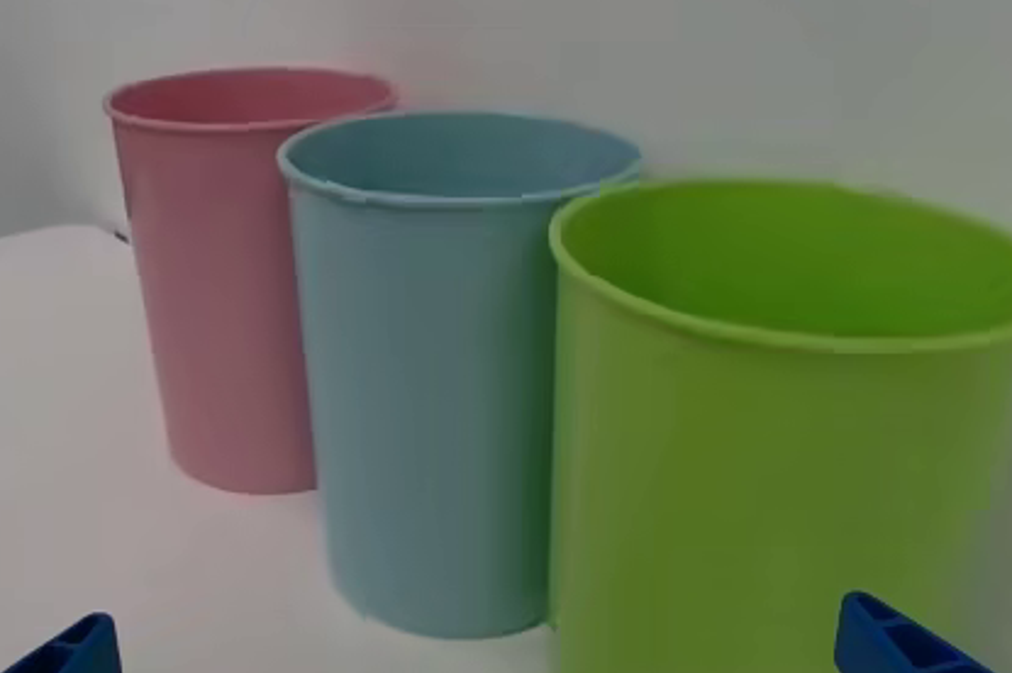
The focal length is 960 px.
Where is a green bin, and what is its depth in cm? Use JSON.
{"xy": [791, 525], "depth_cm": 28.5}
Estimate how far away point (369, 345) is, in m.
0.404
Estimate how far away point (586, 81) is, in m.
0.488
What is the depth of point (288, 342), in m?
0.527
